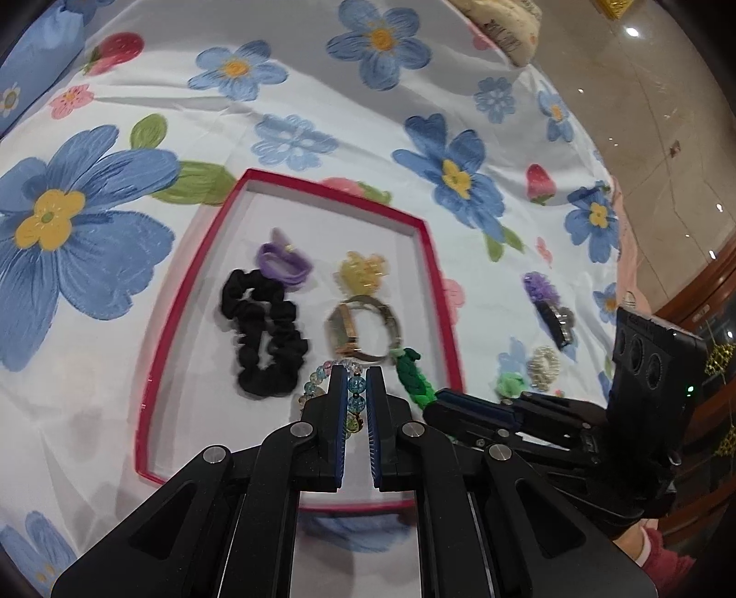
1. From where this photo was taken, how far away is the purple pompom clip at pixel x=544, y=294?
The depth is 0.408 meters.
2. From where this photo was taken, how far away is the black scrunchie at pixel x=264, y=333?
The depth is 0.181 meters.
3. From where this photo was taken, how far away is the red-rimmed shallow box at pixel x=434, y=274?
The depth is 0.273 meters.
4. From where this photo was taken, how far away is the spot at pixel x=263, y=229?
The depth is 0.247 meters.
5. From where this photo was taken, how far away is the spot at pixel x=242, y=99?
The depth is 0.286 meters.
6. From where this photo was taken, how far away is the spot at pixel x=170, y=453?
The depth is 0.121 meters.
